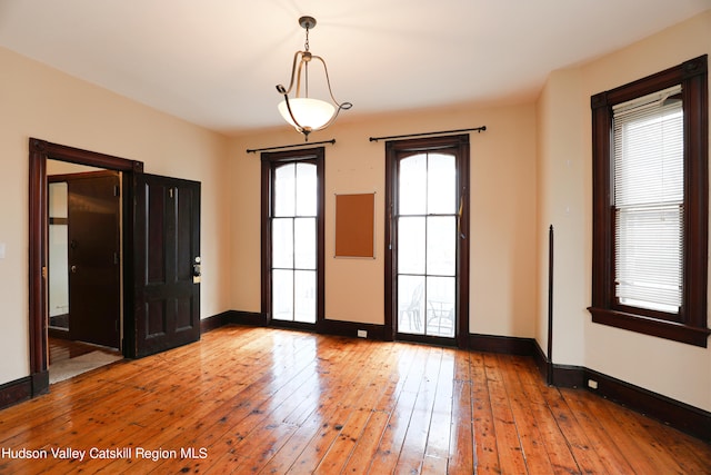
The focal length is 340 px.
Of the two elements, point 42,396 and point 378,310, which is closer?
point 42,396

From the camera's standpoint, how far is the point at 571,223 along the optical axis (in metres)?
3.12

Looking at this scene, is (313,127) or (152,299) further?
(152,299)

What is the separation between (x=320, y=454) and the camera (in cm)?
214

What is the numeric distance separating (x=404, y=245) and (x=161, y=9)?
131 inches

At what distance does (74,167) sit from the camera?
4.35 meters

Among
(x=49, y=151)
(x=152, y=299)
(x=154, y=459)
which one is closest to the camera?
(x=154, y=459)

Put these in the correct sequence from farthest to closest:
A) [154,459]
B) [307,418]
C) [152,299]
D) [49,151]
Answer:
[152,299] → [49,151] → [307,418] → [154,459]

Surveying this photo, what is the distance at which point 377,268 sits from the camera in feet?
14.7

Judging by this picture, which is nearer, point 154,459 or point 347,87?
point 154,459

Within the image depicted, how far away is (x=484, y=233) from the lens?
13.3 feet

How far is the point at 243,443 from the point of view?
2262 millimetres

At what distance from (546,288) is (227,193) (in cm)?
444

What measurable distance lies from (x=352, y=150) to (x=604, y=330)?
336 cm

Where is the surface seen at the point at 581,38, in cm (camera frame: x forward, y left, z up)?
(263, -174, 153)

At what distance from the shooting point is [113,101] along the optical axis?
363cm

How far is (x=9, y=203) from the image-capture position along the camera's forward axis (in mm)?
2805

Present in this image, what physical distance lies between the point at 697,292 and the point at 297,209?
4202 mm

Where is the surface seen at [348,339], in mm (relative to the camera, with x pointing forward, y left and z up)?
(4520, 95, -1348)

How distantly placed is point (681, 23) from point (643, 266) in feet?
5.77

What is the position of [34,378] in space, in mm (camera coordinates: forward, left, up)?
(2900, 2712, -1194)

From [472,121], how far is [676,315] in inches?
106

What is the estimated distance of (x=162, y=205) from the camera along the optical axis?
13.2 ft
